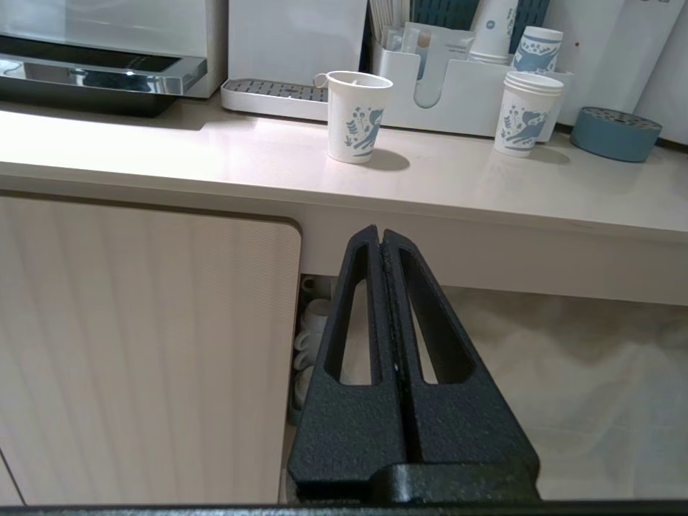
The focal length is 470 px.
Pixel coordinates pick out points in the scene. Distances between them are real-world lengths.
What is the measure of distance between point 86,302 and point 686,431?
98.1 cm

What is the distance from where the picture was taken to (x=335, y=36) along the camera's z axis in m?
0.69

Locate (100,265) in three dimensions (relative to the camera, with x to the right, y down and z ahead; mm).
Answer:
(-261, 8, 502)

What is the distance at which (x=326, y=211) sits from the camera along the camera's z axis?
1.618 ft

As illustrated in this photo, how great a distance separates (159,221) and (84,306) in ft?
0.50

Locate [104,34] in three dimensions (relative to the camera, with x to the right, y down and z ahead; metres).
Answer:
(-0.319, -0.300, 0.625)

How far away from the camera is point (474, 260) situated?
532mm

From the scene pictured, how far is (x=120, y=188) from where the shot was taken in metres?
0.47

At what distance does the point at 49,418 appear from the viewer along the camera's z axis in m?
0.64

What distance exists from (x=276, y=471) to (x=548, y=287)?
0.48 m

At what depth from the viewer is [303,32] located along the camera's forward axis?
2.239ft

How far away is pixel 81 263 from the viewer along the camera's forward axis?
0.50m

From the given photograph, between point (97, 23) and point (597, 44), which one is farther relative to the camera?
point (597, 44)

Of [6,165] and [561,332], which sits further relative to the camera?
[561,332]

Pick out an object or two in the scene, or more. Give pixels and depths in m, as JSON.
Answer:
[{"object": "ribbed cabinet door", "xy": [95, 343], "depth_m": 0.562}]

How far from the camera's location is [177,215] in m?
0.47

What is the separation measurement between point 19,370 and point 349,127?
508mm
